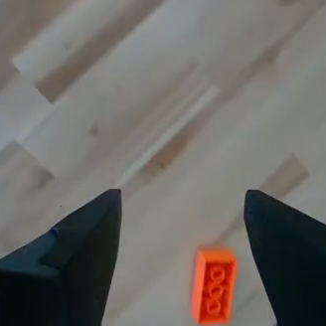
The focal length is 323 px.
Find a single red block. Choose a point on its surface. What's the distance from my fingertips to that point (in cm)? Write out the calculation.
Where the fingertips would meet: pixel (189, 206), depth ≈ 11.0 cm
Single red block: pixel (214, 285), depth ≈ 29.0 cm
Forward = object depth − fingertip depth = 29.0 − 11.0 = 18.0 cm
Right of the fingertips ≈ 4.0 cm
Down from the fingertips ≈ 10.3 cm
Straight-line distance = √(forward² + right² + down²) = √(18.0² + 4.0² + 10.3²) = 21.1 cm
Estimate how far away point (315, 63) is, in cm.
29.6
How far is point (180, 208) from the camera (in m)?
0.29
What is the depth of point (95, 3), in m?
0.24
